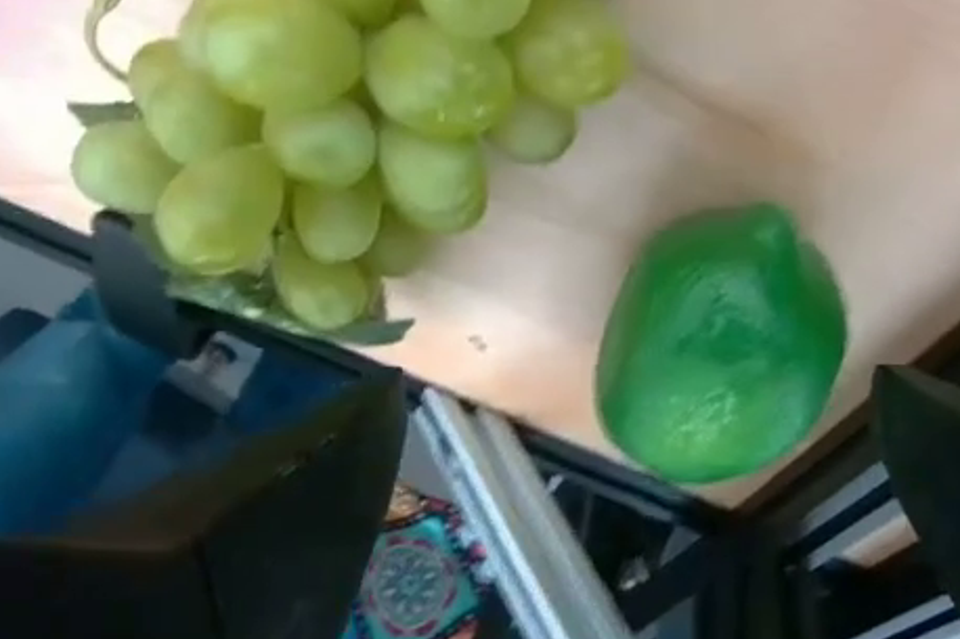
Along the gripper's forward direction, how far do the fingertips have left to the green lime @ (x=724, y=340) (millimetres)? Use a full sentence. To be level with the green lime @ (x=724, y=340), the gripper must still advance 22 mm.
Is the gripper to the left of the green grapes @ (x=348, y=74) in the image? nope
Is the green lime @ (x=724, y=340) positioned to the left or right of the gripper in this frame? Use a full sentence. In the photo, the green lime @ (x=724, y=340) is found to the right of the gripper.
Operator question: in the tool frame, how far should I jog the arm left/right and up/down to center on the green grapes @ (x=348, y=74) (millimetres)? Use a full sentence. In gripper coordinates, pointing the fingers straight at the green grapes @ (x=348, y=74) calls for a shift of 45 mm left and 48 mm up.
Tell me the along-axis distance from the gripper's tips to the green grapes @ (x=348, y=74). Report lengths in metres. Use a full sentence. Along where the gripper points, the separation between its tips and the green grapes @ (x=348, y=74) is 0.012 m.
